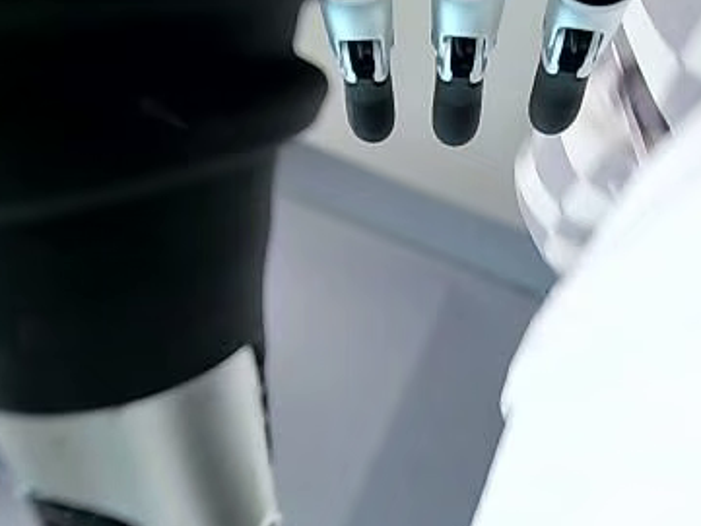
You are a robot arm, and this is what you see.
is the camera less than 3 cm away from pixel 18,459 No.
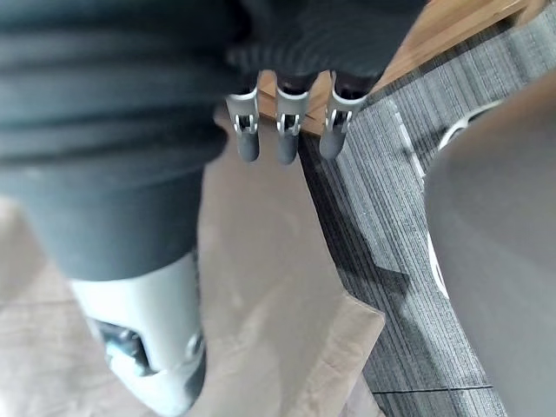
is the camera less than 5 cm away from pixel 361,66 No.
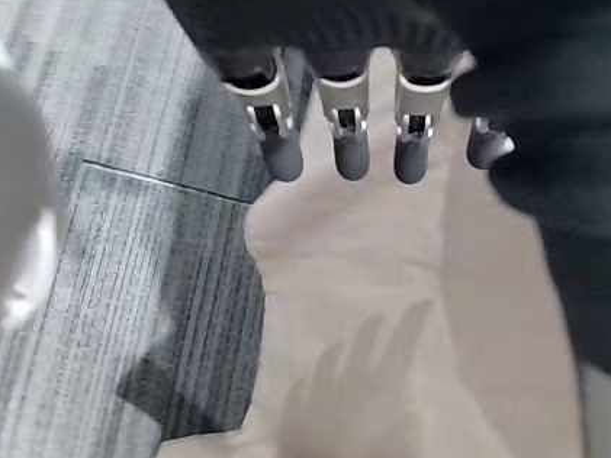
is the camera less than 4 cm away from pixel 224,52 No.
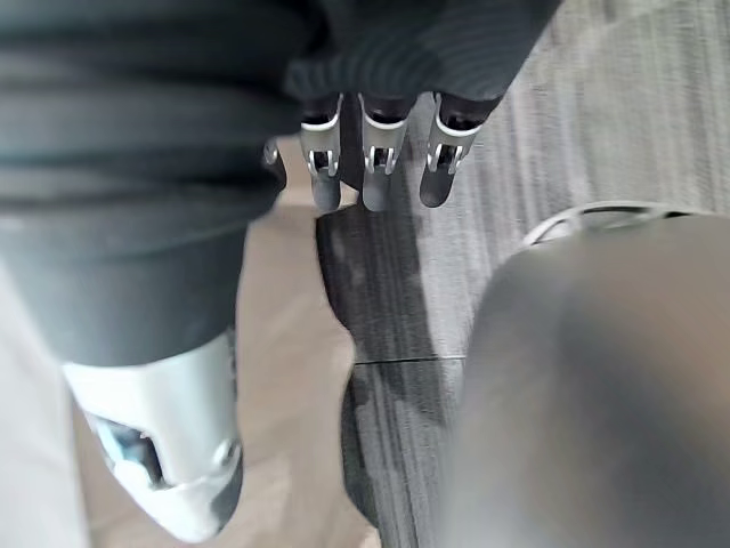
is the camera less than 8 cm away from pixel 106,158 Yes.
